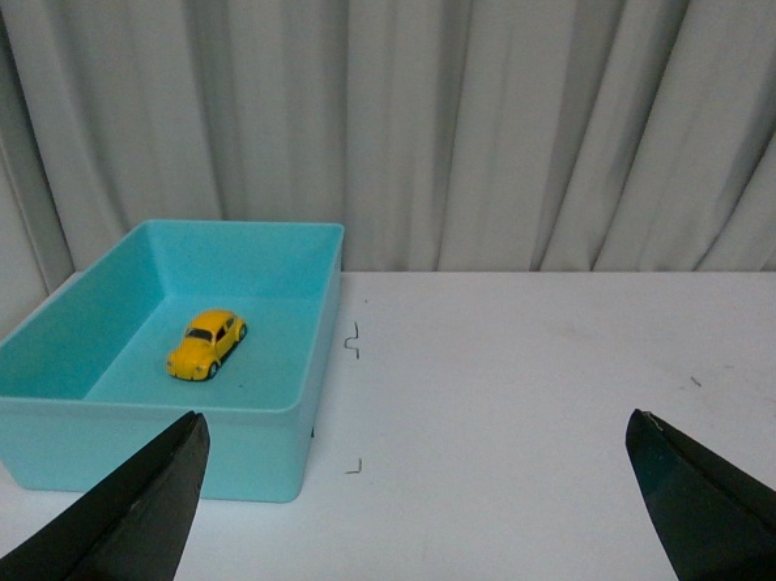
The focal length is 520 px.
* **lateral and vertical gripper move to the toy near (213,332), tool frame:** 15 centimeters to the left and 20 centimeters down
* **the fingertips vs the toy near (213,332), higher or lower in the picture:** lower
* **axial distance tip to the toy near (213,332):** 35 centimeters
